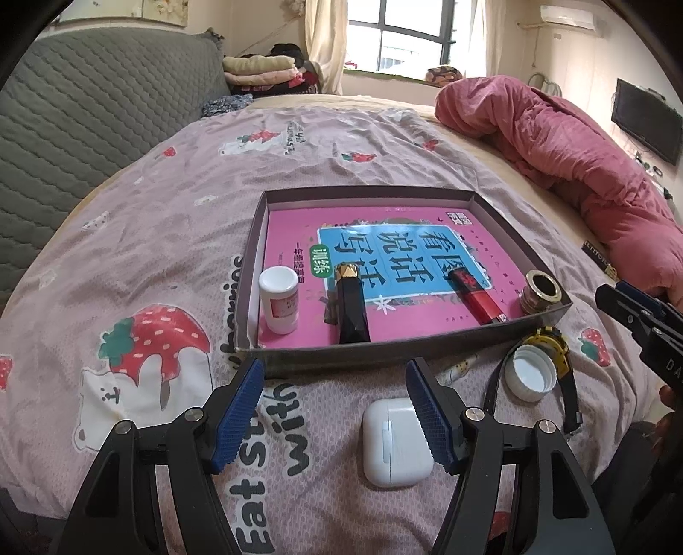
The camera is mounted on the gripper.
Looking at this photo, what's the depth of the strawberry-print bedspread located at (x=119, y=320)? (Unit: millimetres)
184 millimetres
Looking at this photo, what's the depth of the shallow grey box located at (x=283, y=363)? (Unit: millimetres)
165 millimetres
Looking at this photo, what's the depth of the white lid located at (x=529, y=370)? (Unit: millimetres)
181 millimetres
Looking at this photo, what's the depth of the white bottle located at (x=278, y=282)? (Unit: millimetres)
171 millimetres
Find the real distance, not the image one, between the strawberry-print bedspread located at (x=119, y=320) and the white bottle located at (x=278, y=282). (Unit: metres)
0.170 metres
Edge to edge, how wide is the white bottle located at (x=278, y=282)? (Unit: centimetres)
2.5 centimetres
